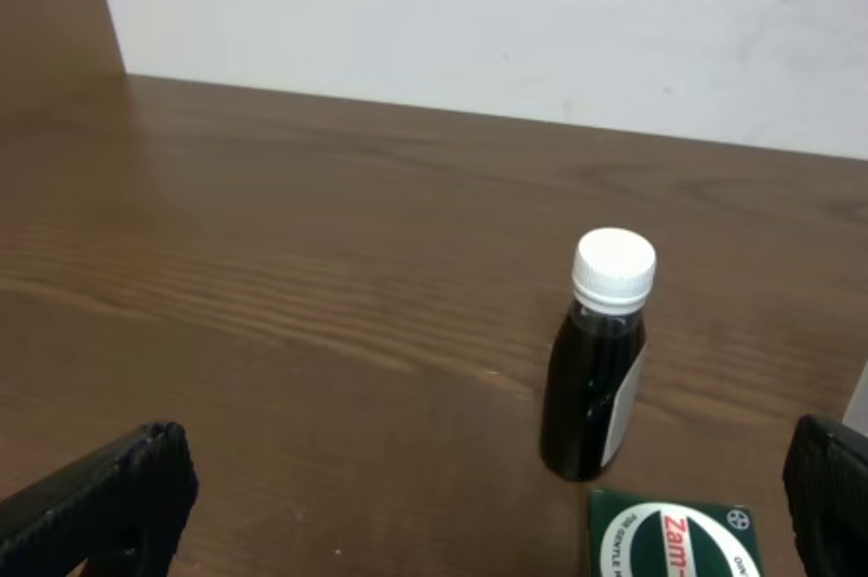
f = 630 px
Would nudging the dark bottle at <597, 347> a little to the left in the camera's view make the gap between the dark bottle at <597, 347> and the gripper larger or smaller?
smaller
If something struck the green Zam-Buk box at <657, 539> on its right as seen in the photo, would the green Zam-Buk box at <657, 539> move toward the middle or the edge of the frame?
the middle
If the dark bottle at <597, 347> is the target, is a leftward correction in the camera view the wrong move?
yes
